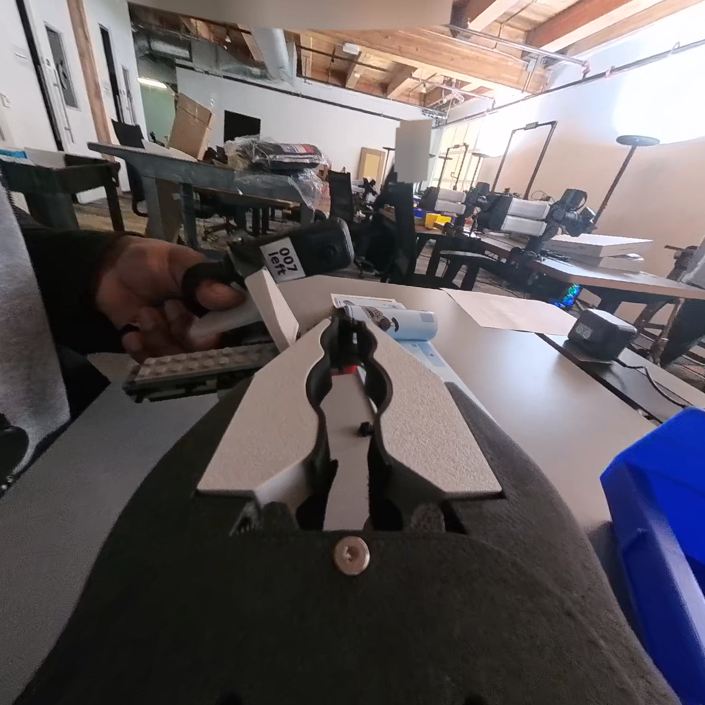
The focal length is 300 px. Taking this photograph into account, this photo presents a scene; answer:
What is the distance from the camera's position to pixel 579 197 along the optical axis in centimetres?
114.6

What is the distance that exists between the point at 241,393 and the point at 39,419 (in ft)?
0.756

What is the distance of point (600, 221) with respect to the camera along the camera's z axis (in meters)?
3.772

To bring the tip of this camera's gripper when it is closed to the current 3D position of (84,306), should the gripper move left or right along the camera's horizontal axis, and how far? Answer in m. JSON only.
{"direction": "left", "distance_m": 0.193}

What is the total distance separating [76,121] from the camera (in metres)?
3.941

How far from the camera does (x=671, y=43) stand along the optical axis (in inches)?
124.98

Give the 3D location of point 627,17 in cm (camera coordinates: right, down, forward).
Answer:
(323.9, -393.9, 348.1)

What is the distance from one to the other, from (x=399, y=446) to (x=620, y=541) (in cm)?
20.5

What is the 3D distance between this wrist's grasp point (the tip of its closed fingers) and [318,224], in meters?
0.154

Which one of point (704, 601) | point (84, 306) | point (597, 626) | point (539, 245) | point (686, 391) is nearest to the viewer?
point (597, 626)

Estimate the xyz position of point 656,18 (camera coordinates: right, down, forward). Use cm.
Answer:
(327.8, -359.9, 318.7)

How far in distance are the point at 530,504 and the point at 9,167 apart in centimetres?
193.4

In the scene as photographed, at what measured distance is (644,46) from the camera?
3407 mm

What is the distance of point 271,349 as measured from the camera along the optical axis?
0.162m

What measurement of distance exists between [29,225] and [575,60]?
245.12 inches

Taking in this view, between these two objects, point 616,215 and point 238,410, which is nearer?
point 238,410

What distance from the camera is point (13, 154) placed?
142.6cm

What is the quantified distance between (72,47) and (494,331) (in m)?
6.277

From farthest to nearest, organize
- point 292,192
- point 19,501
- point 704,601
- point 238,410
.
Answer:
point 292,192 → point 19,501 → point 704,601 → point 238,410

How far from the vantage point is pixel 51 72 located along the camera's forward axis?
348.6cm

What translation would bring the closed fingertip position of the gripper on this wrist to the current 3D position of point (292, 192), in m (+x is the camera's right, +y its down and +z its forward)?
(-0.327, -0.864, 1.477)

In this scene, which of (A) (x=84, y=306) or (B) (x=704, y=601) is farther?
(A) (x=84, y=306)

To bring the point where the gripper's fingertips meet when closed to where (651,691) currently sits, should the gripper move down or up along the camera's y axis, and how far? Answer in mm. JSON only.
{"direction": "down", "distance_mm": 62}

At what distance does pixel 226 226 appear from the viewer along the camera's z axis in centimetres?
368.1

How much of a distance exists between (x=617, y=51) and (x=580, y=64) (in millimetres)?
450

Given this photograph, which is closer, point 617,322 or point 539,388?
point 539,388

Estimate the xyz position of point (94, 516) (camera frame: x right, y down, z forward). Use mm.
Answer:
(-152, 96, 174)
